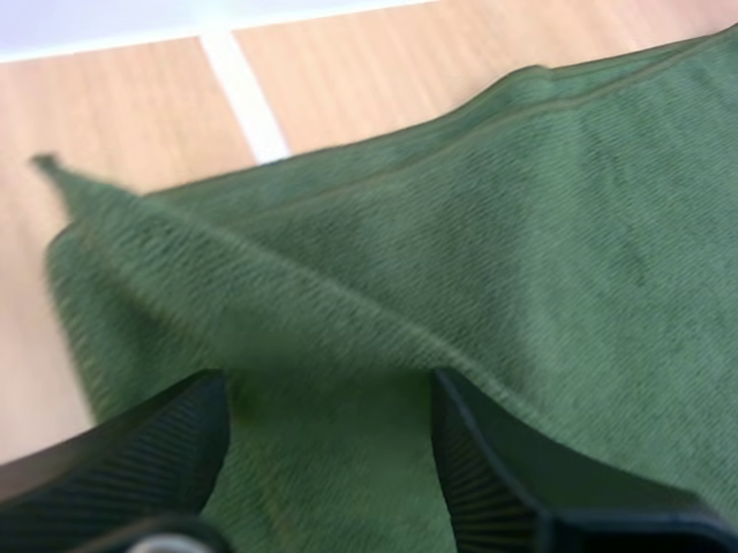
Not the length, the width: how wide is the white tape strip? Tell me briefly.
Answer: Width-wise, the white tape strip comes in at 1.4 centimetres.
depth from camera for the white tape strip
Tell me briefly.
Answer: In this image, the depth of the white tape strip is roughly 16.3 centimetres.
